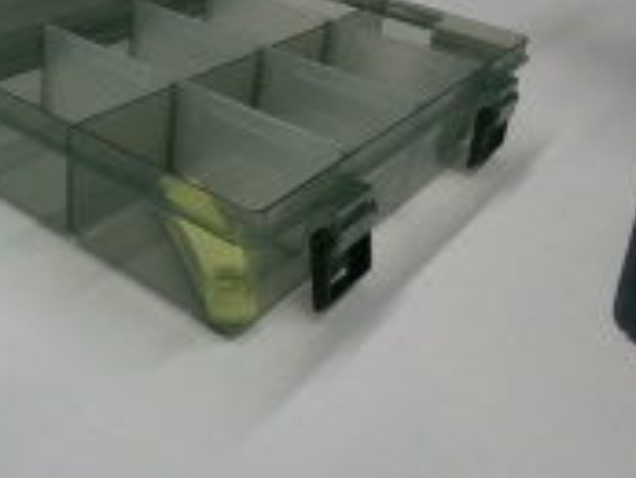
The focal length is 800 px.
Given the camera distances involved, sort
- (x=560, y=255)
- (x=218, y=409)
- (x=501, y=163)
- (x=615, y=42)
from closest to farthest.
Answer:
(x=218, y=409) → (x=560, y=255) → (x=501, y=163) → (x=615, y=42)

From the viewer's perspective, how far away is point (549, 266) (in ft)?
0.908

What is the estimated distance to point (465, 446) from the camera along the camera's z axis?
0.663ft

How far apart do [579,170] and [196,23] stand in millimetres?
164

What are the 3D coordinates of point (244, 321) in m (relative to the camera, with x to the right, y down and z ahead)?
(-0.020, 0.022, 0.217)

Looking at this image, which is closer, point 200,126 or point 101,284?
point 101,284

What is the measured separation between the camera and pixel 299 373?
211 mm

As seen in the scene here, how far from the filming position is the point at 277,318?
22.8 centimetres

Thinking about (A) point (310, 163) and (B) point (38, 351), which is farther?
(A) point (310, 163)

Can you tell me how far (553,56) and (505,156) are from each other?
0.476ft

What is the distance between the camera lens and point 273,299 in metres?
0.228

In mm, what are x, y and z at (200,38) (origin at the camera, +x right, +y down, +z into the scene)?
(-45, -77, 301)

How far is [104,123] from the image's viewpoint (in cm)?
22.7

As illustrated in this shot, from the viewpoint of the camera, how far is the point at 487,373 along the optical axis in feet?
0.742

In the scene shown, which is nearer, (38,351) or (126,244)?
(38,351)

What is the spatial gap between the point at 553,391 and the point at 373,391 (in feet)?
0.159

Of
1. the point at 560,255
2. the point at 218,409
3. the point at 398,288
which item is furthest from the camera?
the point at 560,255

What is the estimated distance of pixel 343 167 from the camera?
0.739ft

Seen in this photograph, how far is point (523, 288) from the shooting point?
0.264 meters

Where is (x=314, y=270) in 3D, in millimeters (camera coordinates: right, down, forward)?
(-2, 8, 222)

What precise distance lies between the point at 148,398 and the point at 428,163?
5.77 inches

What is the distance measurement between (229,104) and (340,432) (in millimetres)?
104

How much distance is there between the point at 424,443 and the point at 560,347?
0.203 ft
